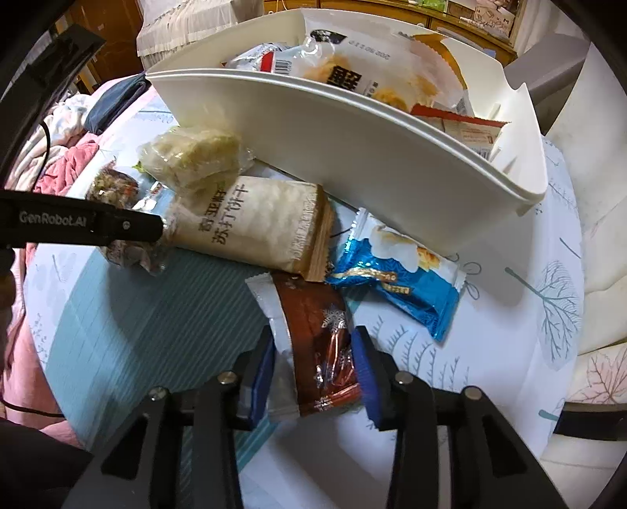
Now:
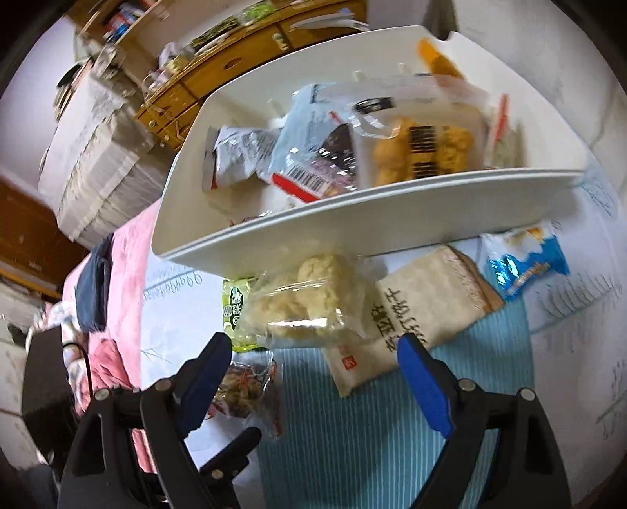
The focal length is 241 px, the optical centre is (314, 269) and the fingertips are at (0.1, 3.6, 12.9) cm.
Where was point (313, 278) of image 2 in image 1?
[200, 136]
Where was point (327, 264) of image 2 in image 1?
[219, 135]
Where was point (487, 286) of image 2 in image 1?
[323, 251]
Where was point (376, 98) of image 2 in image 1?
[330, 31]
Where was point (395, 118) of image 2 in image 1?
[331, 52]
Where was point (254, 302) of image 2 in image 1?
[163, 135]
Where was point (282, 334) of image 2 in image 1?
[151, 158]
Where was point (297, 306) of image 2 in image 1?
[172, 144]
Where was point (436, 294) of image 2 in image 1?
[269, 214]
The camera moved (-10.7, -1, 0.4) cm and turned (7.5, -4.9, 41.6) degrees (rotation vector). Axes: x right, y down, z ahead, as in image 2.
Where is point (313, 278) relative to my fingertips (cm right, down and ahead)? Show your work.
Same point in image 1: (200, 136)
Lens distortion: too large to triangulate
Depth by eye ≈ 15.4 cm
Right of the camera = (x − centre x) × depth / focal length = (313 − 314) × 15.4 / 241 = -0.1 cm
Down from the camera = (y − centre y) × depth / focal length = (278 − 269) × 15.4 / 241 = 0.6 cm
Offset = (right, down, depth) − fingertips = (-0.1, 0.6, 15.4) − (0.1, 3.6, 12.9) = (-0.2, -3.0, 2.5) cm
Between the fingers? no
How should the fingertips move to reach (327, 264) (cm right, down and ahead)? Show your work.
Same point in image 1: (219, 135)
Lens distortion: too large to triangulate
Depth by eye ≈ 15.9 cm
Right of the camera = (x − centre x) × depth / focal length = (327 − 314) × 15.9 / 241 = 0.9 cm
Down from the camera = (y − centre y) × depth / focal length = (264 − 269) × 15.9 / 241 = -0.3 cm
Offset = (right, down, depth) − fingertips = (0.9, -0.3, 15.9) − (0.1, 3.6, 12.9) = (0.8, -3.9, 3.0) cm
Between the fingers? no
